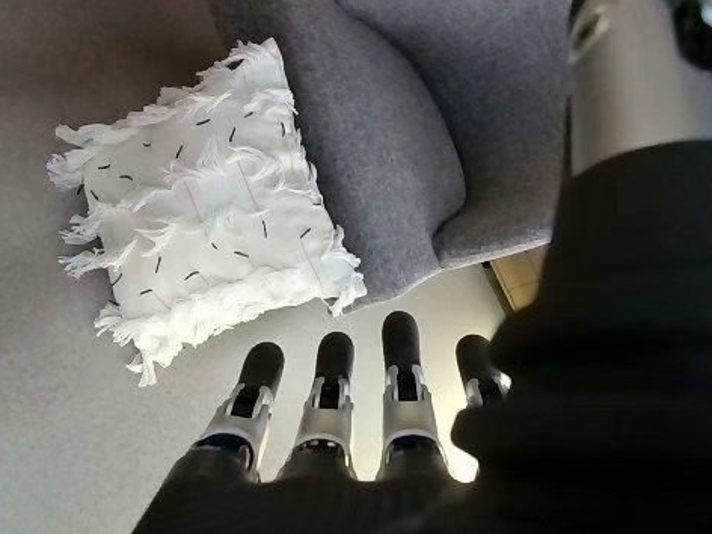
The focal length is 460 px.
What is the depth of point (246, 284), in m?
0.68
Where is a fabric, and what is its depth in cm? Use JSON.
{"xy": [210, 219], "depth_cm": 66.6}
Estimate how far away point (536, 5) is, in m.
1.14
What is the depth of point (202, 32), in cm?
120.1
